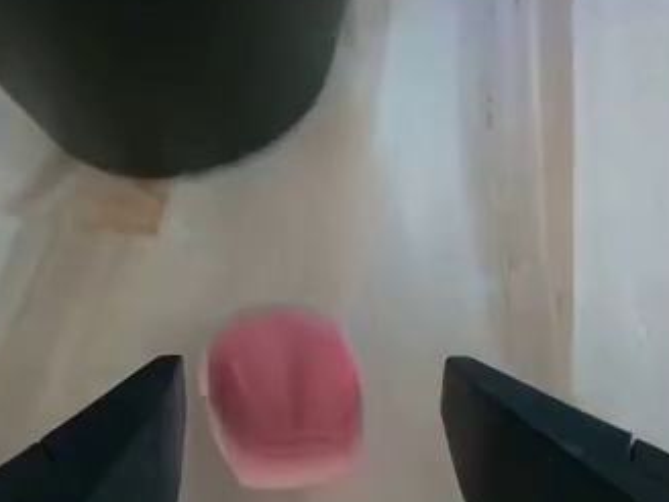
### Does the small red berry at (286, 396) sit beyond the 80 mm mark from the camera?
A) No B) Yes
B

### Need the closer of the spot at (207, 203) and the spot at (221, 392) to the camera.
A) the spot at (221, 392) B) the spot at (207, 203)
A

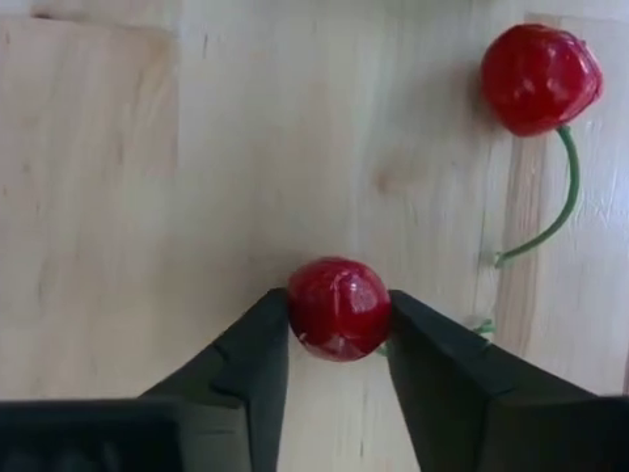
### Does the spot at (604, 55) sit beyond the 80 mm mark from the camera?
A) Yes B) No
A

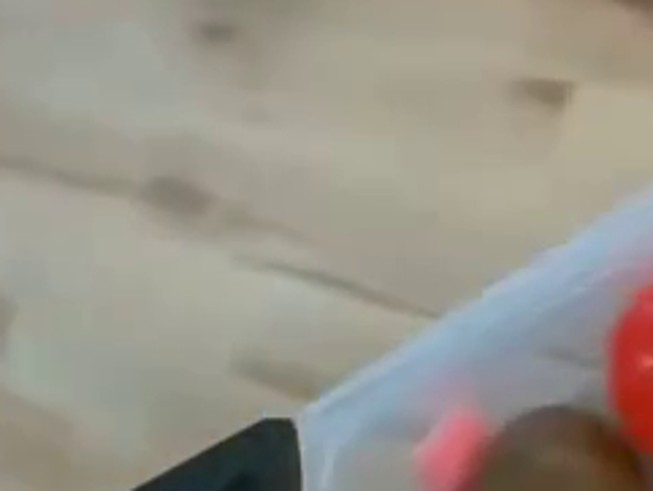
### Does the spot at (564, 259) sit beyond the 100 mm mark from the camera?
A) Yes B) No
A

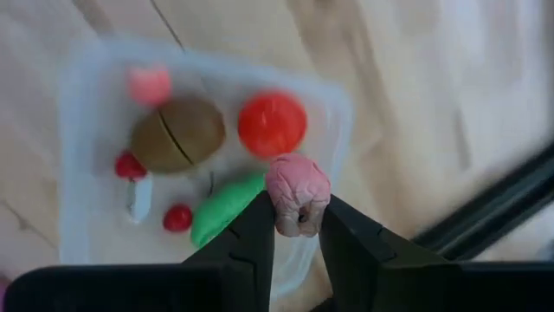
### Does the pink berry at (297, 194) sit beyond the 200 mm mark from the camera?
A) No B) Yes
A

